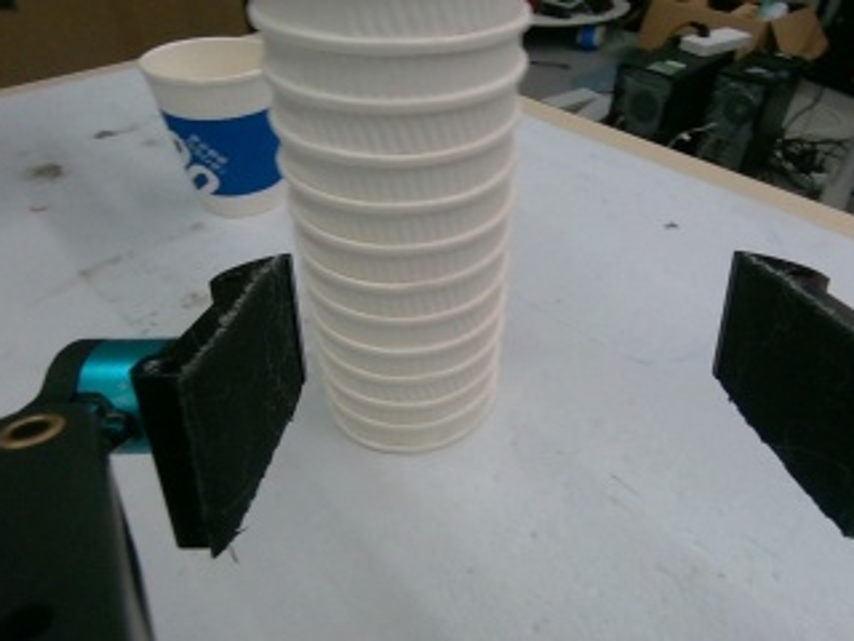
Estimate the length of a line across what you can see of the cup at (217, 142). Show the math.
True size ≈ 11.5 cm
Edge pixels: (197, 37), (231, 216)
Size in pixels = √((231 - 197)² + (216 - 37)²) = 182 px
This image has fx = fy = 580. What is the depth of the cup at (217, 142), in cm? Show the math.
Distance = focal length × true size / size in pixels = 580 × 11.5 / 182 = 36.6 cm
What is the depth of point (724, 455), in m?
0.248
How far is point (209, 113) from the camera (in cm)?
32.8
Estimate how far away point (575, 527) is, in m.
0.221
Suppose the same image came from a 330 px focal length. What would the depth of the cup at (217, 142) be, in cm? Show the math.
Distance = focal length × true size / size in pixels = 330 × 11.5 / 182 = 20.9 cm
